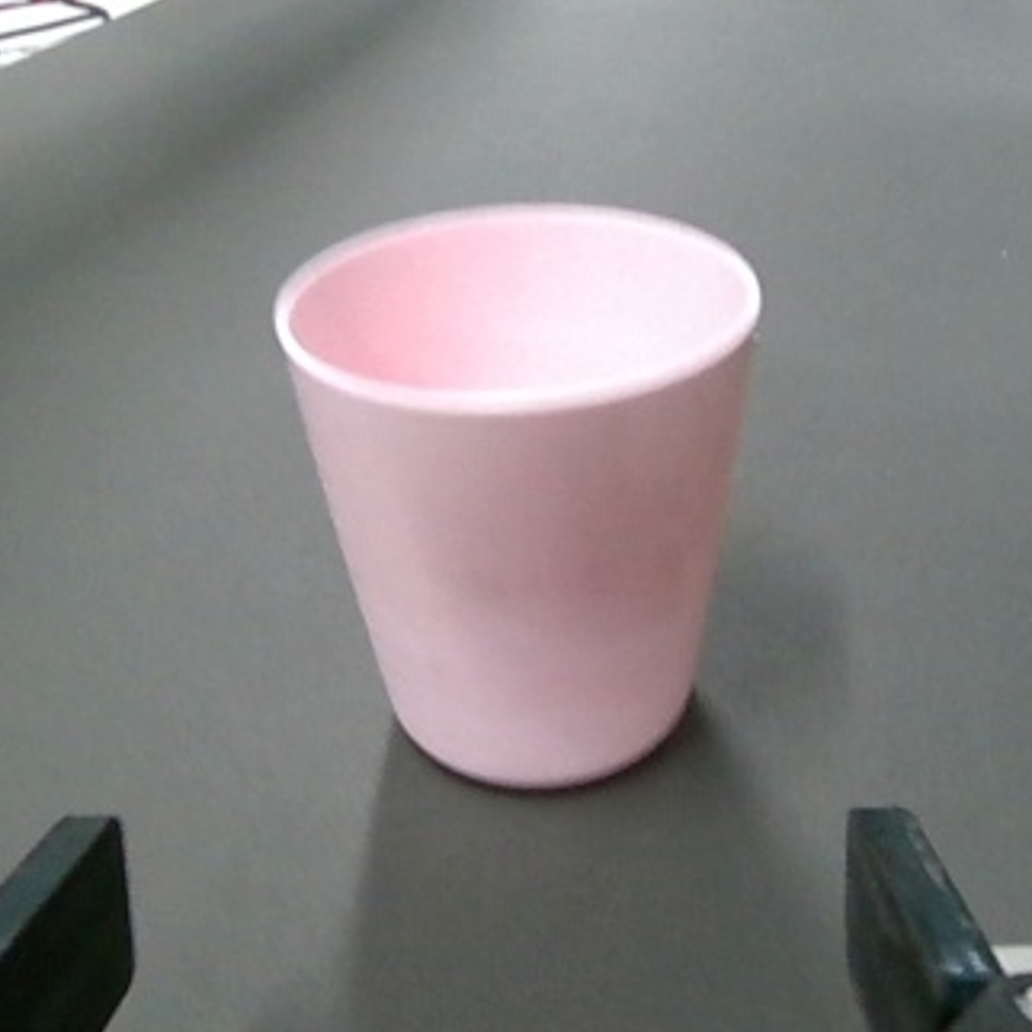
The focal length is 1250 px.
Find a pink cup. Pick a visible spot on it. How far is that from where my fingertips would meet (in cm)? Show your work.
Where the fingertips would meet: pixel (496, 900), depth ≈ 16.4 cm
Pink cup: pixel (568, 552), depth ≈ 18.1 cm
Forward = object depth − fingertip depth = 18.1 − 16.4 = 1.7 cm
Right of the fingertips ≈ 1.0 cm
Down from the fingertips ≈ -4.4 cm
Straight-line distance = √(forward² + right² + down²) = √(1.7² + 1.0² + (-4.4)²) = 4.8 cm
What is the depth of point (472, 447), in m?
0.169
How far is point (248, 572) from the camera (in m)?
0.273
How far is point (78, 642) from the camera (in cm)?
25.4
